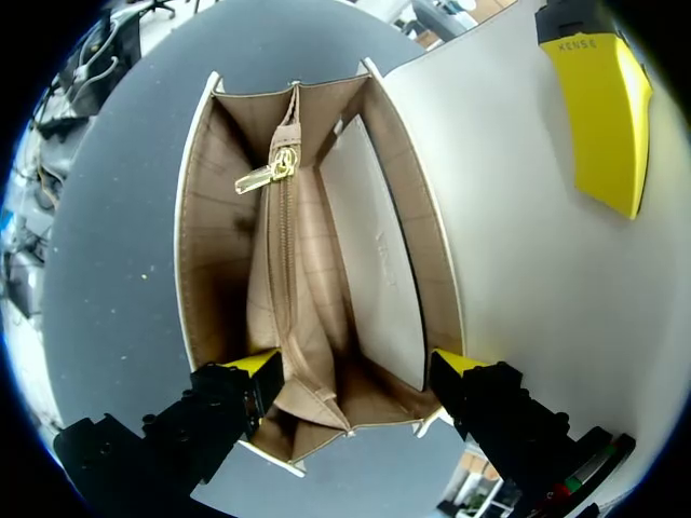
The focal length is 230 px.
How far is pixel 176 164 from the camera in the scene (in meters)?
0.131

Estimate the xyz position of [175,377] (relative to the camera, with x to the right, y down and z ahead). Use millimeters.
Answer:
(-147, 88, 125)

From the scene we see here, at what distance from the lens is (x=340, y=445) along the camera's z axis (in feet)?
0.653

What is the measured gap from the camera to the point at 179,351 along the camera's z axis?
0.130m

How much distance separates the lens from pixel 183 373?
0.129 m

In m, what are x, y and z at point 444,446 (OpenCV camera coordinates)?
(0.158, 0.327, 0.303)

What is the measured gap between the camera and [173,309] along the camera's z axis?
0.431ft

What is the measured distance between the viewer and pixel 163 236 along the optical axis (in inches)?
5.06

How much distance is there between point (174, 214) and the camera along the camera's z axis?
133 millimetres

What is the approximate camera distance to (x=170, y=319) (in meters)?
0.129

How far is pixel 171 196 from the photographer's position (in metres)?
0.131

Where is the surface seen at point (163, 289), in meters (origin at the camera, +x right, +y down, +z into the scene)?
(-0.148, 0.017, 0.128)

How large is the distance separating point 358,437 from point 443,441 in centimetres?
20.8
